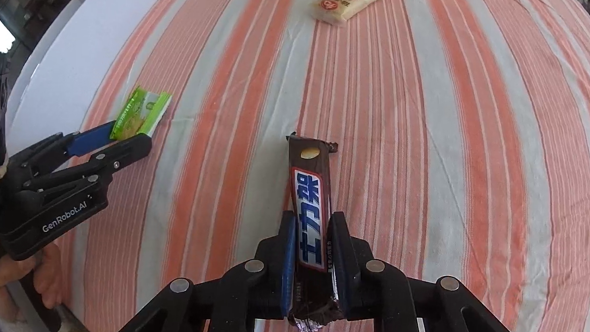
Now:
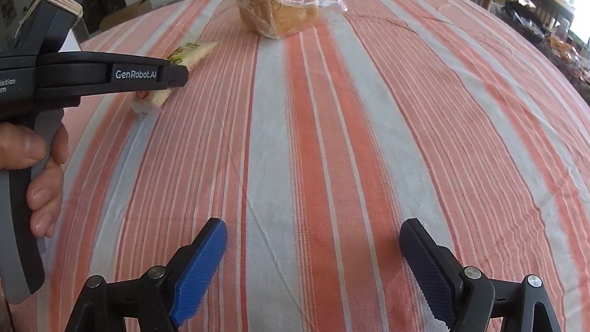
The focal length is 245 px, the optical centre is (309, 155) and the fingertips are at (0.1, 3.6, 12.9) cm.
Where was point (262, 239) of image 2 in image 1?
[440, 164]
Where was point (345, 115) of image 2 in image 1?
[489, 75]
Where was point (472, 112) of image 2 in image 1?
[568, 100]
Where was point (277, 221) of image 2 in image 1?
[451, 151]
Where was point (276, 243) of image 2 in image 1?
[450, 169]
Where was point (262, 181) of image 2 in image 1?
[437, 115]
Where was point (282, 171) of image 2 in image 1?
[451, 111]
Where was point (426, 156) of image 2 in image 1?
[540, 126]
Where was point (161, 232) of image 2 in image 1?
[346, 150]
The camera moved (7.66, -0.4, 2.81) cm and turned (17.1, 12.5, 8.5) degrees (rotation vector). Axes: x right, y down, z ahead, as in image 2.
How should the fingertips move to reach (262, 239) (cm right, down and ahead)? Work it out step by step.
In image 1: (440, 164)
Lens distortion: too large to triangulate
Depth by eye ≈ 11.5 cm
Right of the camera ≈ -2.4 cm
Down from the camera ≈ 4.2 cm
Offset = (right, down, depth) - fingertips = (-2.4, 4.2, 11.5) - (0.1, 3.6, 12.9) = (-2.5, 0.6, -1.4) cm
Would closing now pinch that exact spot? maybe
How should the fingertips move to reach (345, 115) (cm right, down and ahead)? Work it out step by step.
In image 1: (489, 75)
Lens distortion: too large to triangulate
Depth by eye ≈ 16.8 cm
Right of the camera = (x - centre x) · depth / focal length = (345 - 309) · 16.8 / 245 = 2.5 cm
Down from the camera = (y - centre y) · depth / focal length = (115 - 155) · 16.8 / 245 = -2.7 cm
Offset = (right, down, depth) - fingertips = (2.5, -2.7, 16.8) - (0.1, 3.6, 12.9) = (2.4, -6.3, 3.9) cm
Would closing now pinch that exact spot? no
